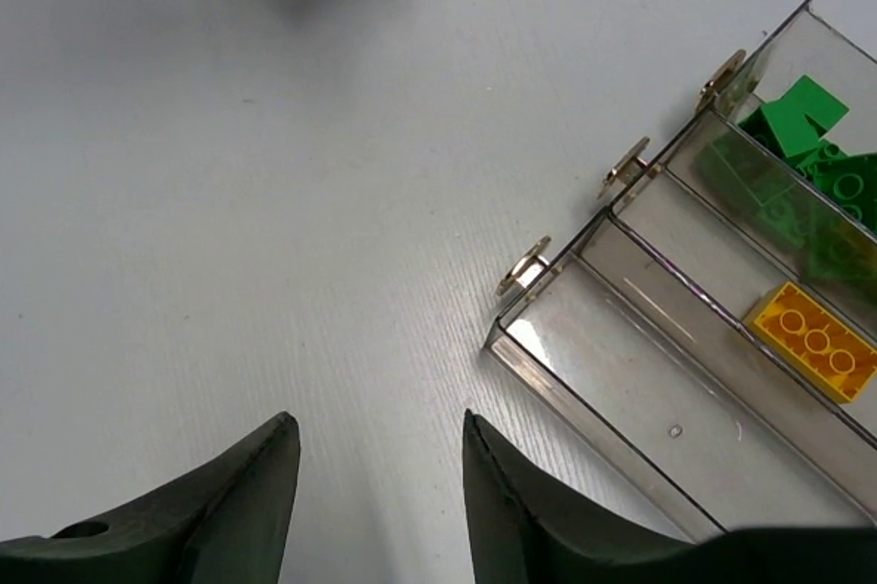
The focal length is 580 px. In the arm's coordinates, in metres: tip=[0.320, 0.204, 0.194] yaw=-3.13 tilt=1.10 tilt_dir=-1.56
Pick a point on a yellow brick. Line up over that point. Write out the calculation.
Yellow brick: at (806, 333)
Going straight down, the gripper lands at: (394, 461)
Gap right in the picture ≈ 0.221 m
Gap up in the picture ≈ 0.067 m
Picture right, in the arm's axes = (cos(yaw), sin(yaw)) = (cos(-3.13), sin(-3.13)) = (-1.000, -0.012)
Picture up, in the arm's axes = (-sin(yaw), cos(yaw)) = (0.012, -1.000)
Move = gap right × picture right + gap up × picture up = 0.221 × (-1.000, -0.012) + 0.067 × (0.012, -1.000) = (-0.220, -0.070) m
Target = tip + move = (0.320, 0.204) + (-0.220, -0.070) = (0.100, 0.134) m
Length of the move = √((-0.220)² + (-0.070)²) = 0.231 m
Lined up to begin with (within 0.02 m)? 0.231 ≥ 0.02, so no
